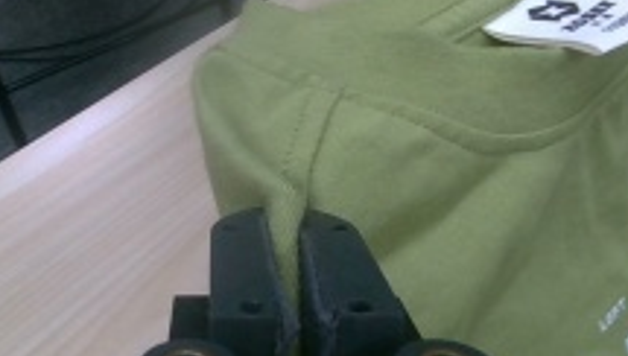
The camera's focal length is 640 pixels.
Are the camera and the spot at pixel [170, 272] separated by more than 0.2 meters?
Yes.
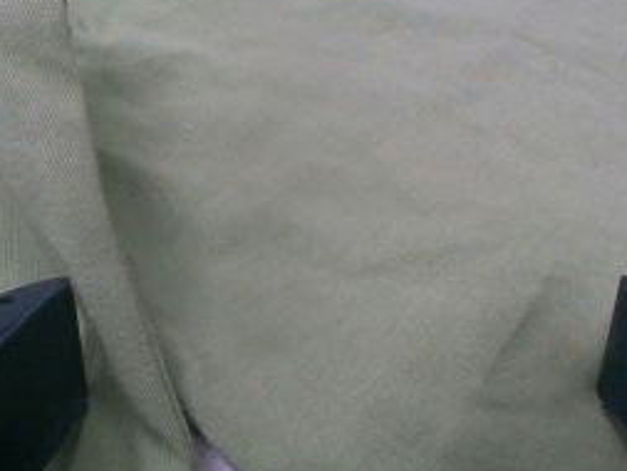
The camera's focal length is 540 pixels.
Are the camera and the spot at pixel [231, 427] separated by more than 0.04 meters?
Yes.
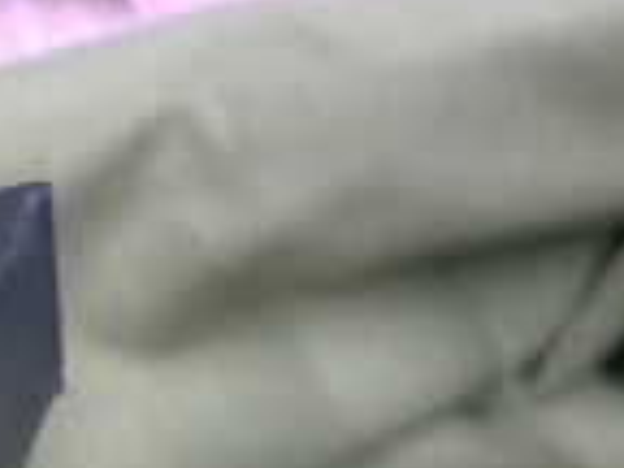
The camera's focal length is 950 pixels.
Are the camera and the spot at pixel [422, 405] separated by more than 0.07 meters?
Yes.
